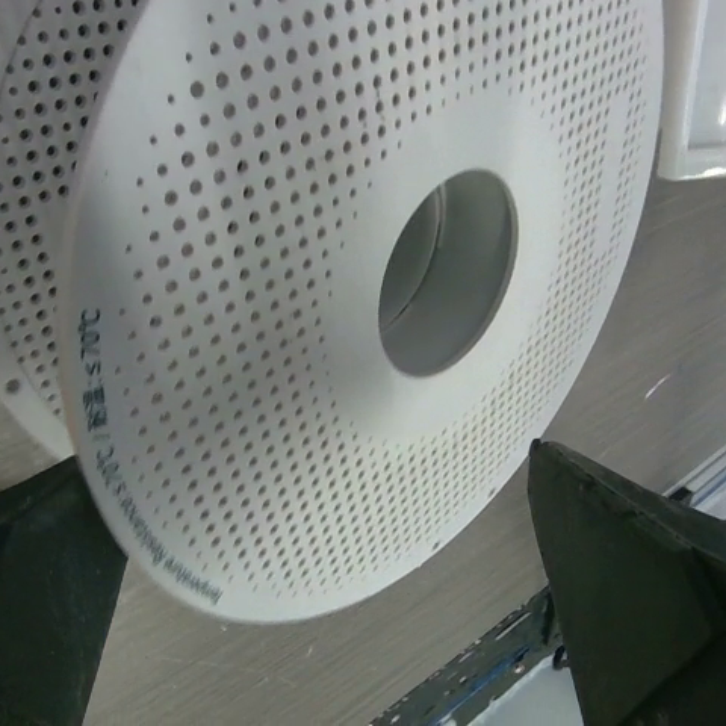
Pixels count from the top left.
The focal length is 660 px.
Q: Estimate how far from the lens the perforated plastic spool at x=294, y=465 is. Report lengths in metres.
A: 0.146
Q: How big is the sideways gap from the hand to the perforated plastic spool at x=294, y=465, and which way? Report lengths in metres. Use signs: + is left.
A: +0.009
